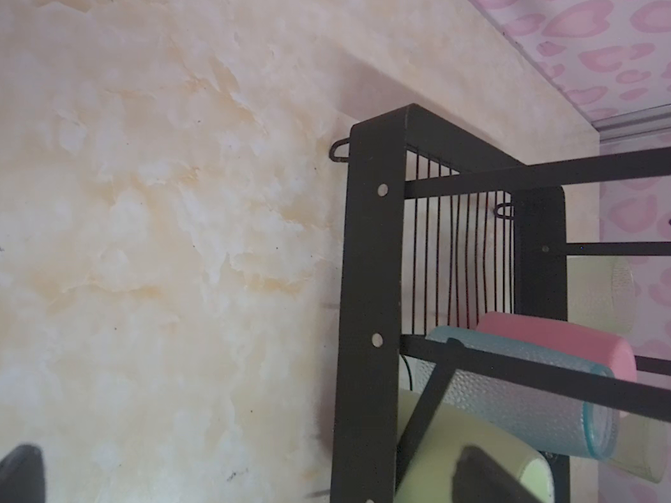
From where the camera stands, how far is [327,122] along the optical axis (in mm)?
353

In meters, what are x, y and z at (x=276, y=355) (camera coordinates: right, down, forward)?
(-0.046, 0.069, 0.308)

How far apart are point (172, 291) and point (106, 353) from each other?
50 millimetres

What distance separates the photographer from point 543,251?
1.690ft

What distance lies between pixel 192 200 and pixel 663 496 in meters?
0.830

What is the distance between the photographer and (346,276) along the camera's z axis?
1.058 ft

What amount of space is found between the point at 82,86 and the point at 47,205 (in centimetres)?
6.6

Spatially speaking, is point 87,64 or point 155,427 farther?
point 155,427

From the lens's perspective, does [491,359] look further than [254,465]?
No

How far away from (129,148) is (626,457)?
65.5 centimetres

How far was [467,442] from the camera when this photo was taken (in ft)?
0.930

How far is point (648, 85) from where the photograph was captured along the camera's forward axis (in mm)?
762

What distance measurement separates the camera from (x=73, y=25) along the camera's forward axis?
20.7 centimetres

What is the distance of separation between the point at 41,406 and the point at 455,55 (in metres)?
0.500

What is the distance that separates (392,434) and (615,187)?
2.517ft

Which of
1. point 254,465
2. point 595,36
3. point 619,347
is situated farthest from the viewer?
point 595,36

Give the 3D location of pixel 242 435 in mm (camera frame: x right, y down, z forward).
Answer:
(-65, 115, 286)

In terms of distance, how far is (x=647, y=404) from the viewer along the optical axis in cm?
21.2

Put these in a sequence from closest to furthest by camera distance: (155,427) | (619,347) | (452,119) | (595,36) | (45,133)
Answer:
(45,133) < (155,427) < (619,347) < (452,119) < (595,36)

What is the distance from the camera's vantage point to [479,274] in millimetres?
517

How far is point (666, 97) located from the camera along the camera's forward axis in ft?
2.596

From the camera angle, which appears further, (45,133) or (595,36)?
(595,36)

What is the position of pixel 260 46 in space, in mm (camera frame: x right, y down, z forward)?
(-57, -142, 304)
